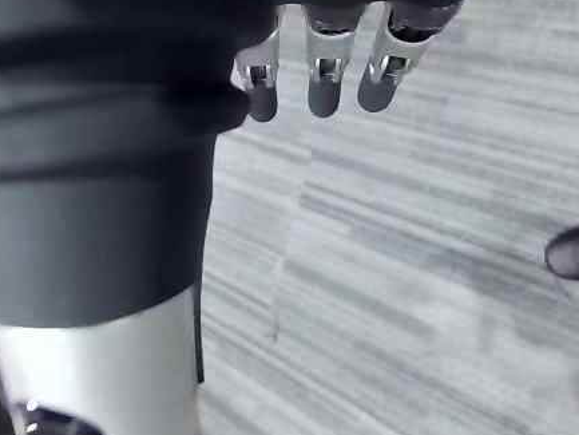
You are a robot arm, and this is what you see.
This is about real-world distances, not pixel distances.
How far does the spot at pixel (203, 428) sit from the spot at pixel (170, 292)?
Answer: 868 mm
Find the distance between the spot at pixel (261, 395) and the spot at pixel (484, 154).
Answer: 547 mm
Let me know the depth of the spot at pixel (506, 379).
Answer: 551 mm
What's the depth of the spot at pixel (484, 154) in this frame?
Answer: 538 mm
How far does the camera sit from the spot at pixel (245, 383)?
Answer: 760 mm
